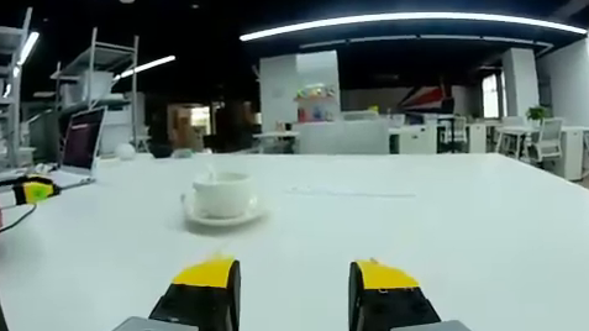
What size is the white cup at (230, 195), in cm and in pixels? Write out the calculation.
True size ~ 8.7 cm
Edges: (195, 195), (252, 195)
Size in the image = 252 - 195 = 57 px
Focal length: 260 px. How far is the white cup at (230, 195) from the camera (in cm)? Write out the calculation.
Distance = focal length * true size / size in the image = 260 * 8.7 / 57 = 39.7 cm
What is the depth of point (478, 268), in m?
0.20
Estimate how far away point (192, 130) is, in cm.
530.9
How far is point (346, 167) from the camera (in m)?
0.84
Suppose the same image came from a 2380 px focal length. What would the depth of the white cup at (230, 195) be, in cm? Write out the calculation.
Distance = focal length * true size / size in the image = 2380 * 8.7 / 57 = 363.3 cm
